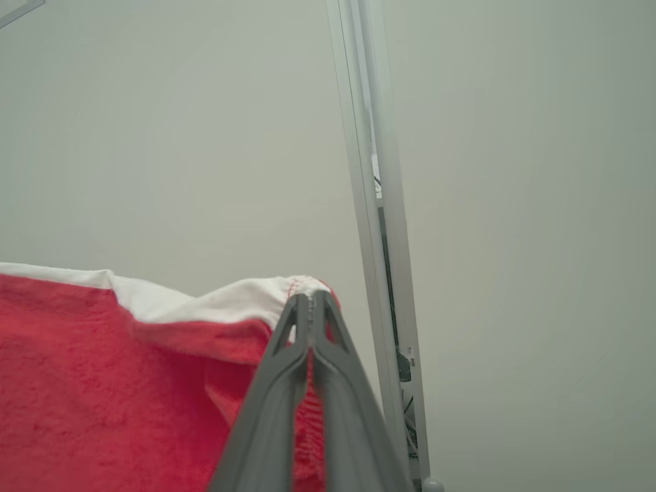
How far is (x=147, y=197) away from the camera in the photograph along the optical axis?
657mm

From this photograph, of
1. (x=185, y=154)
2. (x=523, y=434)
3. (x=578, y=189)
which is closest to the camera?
(x=578, y=189)

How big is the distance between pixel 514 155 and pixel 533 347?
0.937ft

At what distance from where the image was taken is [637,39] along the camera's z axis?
0.432 metres

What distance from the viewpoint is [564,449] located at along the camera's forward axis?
515mm

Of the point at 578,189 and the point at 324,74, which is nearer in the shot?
the point at 578,189

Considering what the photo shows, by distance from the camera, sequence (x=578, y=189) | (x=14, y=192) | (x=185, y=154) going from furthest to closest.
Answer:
(x=14, y=192) > (x=185, y=154) > (x=578, y=189)

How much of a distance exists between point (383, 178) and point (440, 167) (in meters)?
0.084

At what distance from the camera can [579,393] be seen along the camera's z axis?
1.644ft

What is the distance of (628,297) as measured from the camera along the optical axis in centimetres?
47.2

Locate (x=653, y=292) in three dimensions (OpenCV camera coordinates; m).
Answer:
(0.442, 0.062, 0.462)

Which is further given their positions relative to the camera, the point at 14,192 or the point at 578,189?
the point at 14,192

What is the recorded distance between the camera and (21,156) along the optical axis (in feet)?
2.355

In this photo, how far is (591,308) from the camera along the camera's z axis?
0.486 meters

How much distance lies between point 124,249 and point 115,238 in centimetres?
3.2

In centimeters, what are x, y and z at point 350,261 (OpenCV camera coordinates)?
(3.8, 2.7, 57.5)

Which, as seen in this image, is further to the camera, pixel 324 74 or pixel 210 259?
pixel 210 259

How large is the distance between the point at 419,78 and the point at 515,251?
11.29 inches

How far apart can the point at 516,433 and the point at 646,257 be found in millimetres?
322

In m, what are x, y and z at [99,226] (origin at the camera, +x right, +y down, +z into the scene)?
(-0.493, -0.043, 0.695)

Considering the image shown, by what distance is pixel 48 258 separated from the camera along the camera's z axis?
732 millimetres

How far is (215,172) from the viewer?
61.6cm
